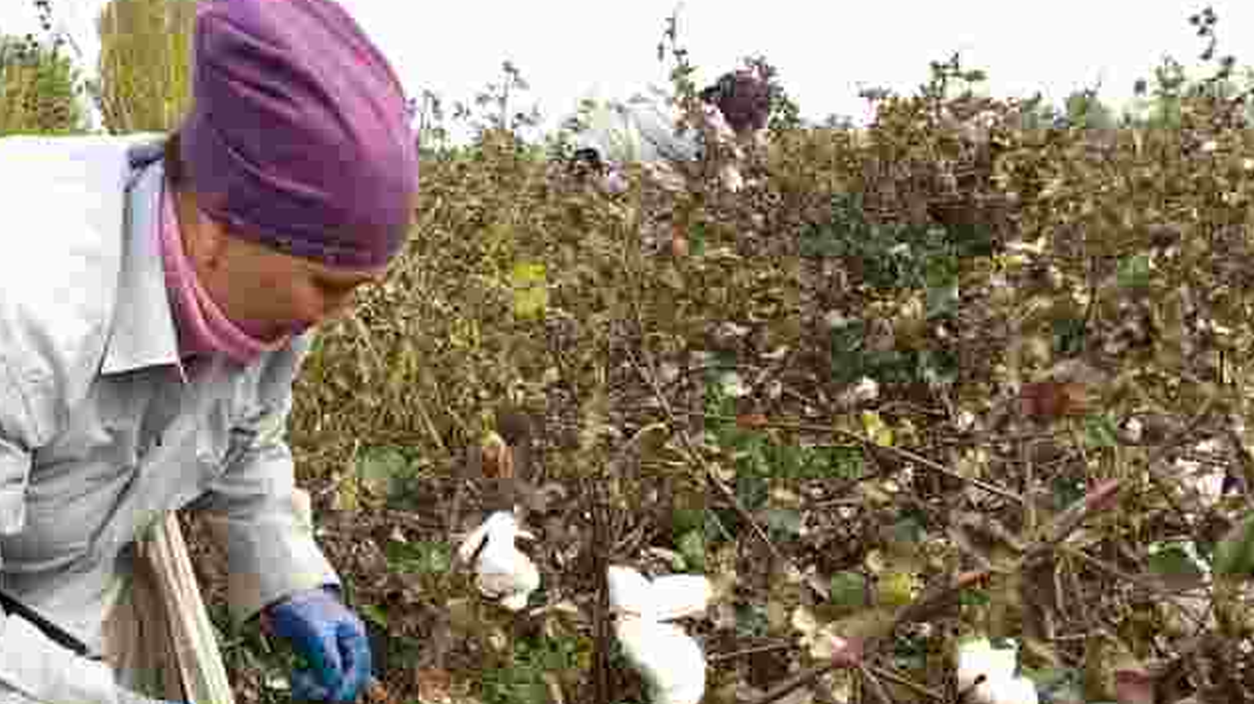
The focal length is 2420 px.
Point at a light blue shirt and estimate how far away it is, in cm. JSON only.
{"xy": [6, 415], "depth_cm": 194.6}
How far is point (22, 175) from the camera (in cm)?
201.8
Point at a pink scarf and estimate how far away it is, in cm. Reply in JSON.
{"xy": [199, 302], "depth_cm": 203.7}
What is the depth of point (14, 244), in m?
1.956
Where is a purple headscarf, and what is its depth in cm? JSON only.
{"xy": [298, 127], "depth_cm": 190.5}
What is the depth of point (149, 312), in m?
2.028
